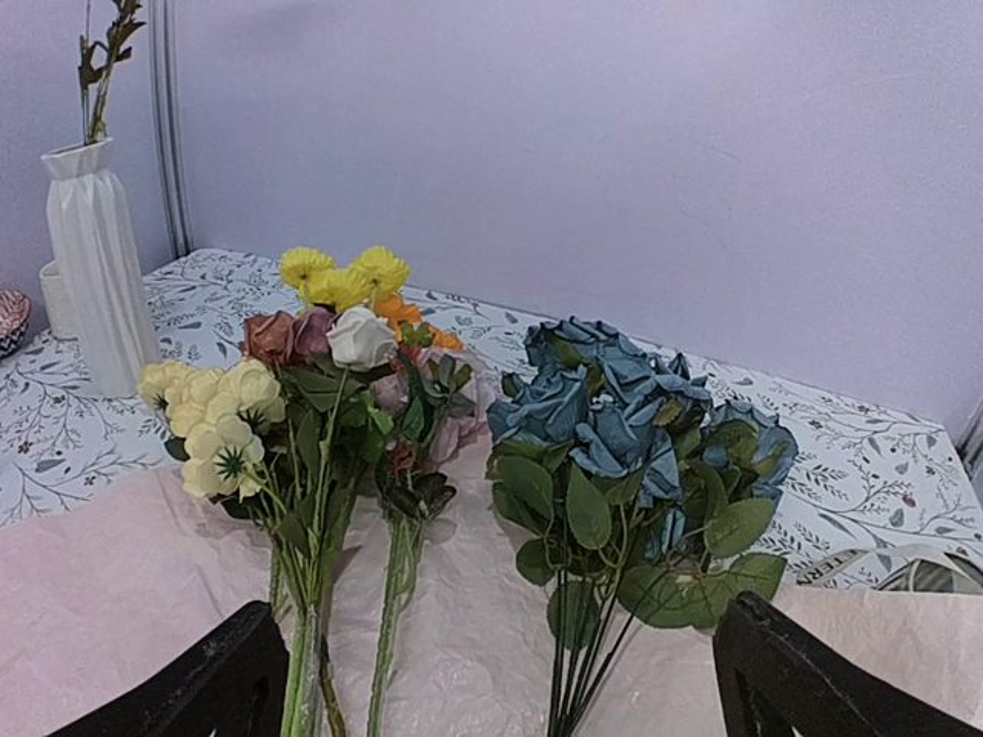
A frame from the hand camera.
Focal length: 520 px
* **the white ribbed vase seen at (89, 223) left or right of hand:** Left
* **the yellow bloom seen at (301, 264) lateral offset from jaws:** 0.17 metres left
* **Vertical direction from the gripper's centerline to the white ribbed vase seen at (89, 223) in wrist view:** Up
